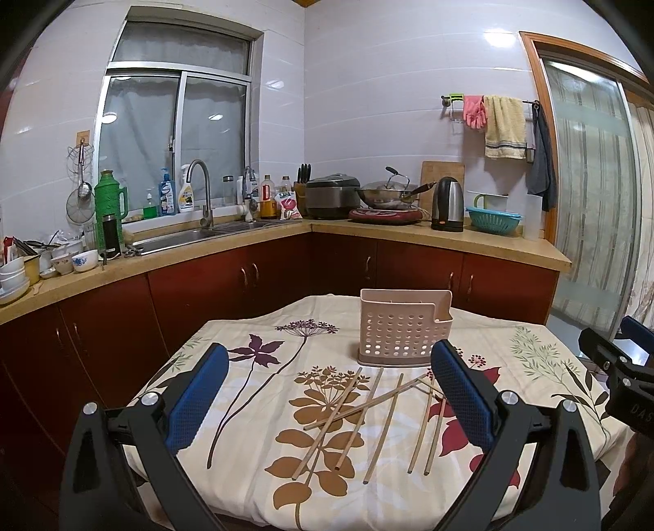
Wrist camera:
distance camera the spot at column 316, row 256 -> 4.1 ft.
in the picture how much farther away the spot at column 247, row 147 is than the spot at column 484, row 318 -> 2.9 ft.
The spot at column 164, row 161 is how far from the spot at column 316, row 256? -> 3.6 ft.
